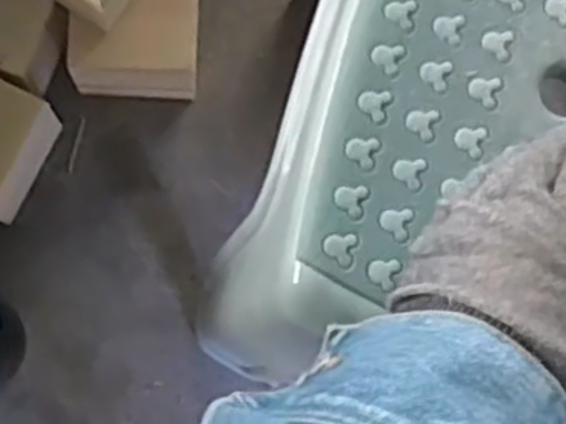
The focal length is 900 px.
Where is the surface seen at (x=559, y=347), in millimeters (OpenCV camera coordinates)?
(101, 50, 341)

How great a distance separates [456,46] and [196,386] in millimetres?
370

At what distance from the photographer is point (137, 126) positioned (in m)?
0.728

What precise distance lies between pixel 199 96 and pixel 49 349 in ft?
0.782

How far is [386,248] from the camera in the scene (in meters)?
0.431

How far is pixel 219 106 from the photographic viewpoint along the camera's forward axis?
73.9cm

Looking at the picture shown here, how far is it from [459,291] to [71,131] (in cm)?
45.1

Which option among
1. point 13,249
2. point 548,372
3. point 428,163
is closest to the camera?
point 548,372

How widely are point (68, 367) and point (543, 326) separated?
45.4 cm

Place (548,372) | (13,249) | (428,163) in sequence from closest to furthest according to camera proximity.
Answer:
(548,372) → (428,163) → (13,249)

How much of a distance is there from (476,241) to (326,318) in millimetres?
87

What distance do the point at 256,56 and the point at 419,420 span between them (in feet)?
1.583

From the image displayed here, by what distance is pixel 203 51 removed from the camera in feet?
2.442

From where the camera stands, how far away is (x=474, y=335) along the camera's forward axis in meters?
0.344

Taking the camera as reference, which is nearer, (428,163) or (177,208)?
(428,163)

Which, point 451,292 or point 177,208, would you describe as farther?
point 177,208

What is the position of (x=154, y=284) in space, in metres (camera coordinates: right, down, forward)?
(-0.104, 0.059, 0.721)

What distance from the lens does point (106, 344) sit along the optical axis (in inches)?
27.89

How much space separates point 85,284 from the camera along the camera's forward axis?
2.349 ft

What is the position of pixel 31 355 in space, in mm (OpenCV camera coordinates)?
(-200, 114, 699)

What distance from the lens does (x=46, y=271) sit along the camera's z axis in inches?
28.24

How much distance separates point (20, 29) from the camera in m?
0.664

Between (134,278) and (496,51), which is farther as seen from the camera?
(134,278)
